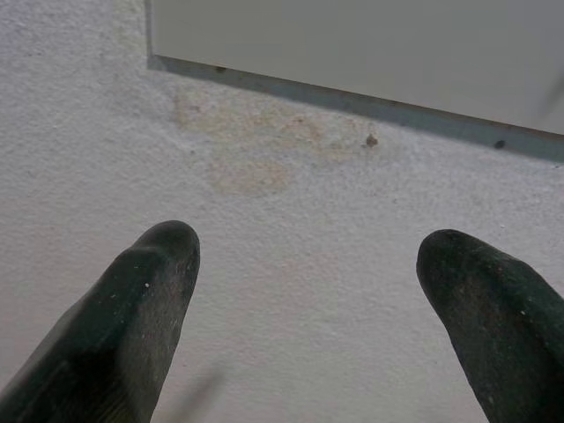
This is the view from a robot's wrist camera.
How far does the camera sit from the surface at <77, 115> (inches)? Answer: 5.9
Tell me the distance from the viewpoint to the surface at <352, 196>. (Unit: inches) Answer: 6.3
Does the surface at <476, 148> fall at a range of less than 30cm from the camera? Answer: Yes.
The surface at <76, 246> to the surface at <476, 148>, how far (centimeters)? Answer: 19.6
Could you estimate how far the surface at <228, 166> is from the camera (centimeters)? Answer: 15.7
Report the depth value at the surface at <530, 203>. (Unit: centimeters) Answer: 15.6
